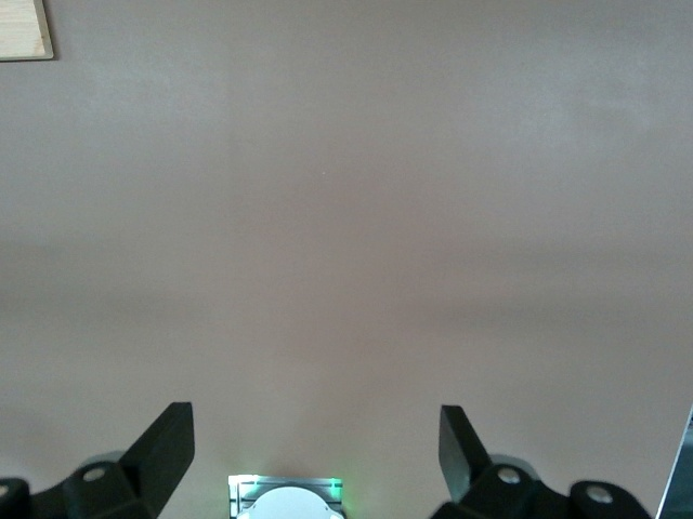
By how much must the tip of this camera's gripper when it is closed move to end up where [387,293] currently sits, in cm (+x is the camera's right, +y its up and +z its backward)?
(6.8, 1.1, -46.8)

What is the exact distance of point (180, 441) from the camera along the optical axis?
138mm

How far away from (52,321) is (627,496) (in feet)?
2.475

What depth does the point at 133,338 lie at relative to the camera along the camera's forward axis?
649 millimetres

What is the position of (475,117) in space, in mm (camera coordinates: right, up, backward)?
(171, 194, -563)

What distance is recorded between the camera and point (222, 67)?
1.780ft

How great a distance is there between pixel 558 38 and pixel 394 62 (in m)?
0.213

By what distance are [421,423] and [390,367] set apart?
0.394 ft

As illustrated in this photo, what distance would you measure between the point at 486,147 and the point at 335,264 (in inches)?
10.55

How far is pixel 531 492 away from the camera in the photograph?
98mm

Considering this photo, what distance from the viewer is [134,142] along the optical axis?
568 mm

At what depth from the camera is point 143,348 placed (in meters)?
0.654

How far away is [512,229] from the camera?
0.606m

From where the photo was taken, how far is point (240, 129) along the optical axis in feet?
1.851

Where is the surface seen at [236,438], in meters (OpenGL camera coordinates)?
(-0.190, -0.299, -0.702)

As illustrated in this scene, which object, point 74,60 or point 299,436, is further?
point 299,436

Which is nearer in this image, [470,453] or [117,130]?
[470,453]

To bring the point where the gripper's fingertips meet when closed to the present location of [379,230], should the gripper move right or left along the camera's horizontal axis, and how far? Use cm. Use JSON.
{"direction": "right", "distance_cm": 5.4}

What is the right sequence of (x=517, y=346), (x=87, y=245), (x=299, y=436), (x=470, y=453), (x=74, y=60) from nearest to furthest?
(x=470, y=453) → (x=74, y=60) → (x=87, y=245) → (x=517, y=346) → (x=299, y=436)

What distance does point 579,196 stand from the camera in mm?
594

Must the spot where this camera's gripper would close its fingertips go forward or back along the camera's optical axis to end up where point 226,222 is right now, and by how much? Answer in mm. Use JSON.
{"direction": "forward", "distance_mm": 435}

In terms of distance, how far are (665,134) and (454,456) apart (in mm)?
643

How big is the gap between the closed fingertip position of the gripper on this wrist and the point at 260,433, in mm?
599

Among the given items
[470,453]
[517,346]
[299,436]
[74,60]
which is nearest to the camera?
[470,453]

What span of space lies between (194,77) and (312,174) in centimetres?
19.8

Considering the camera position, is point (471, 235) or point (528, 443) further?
point (528, 443)

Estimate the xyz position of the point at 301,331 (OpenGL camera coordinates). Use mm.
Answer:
(-74, -109, -648)
